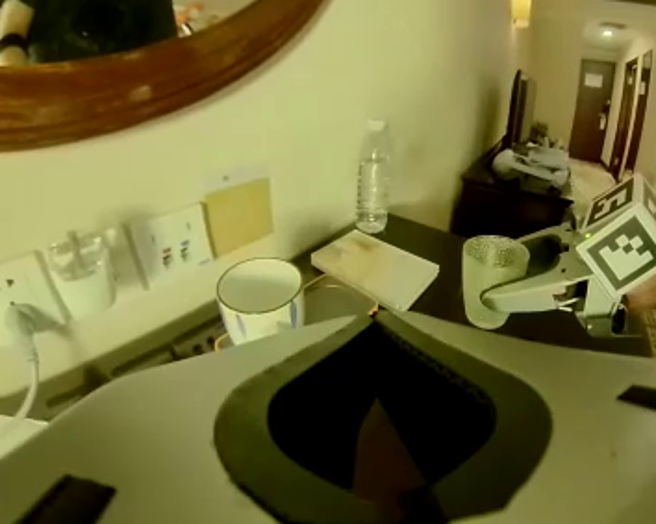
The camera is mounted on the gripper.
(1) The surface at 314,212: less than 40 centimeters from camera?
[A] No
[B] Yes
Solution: A
